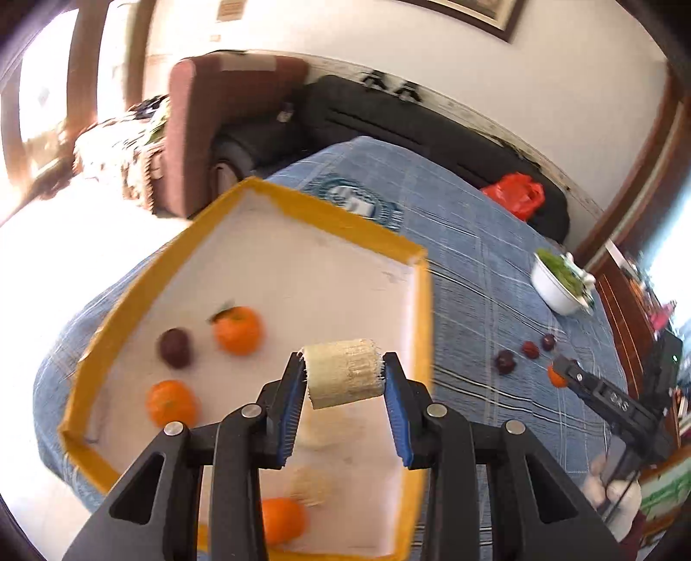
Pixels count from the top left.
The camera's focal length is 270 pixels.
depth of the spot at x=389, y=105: 1231 mm
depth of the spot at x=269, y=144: 1120 mm
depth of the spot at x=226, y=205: 256 mm
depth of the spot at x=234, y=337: 174 mm
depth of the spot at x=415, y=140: 1280 mm
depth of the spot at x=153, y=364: 155 mm
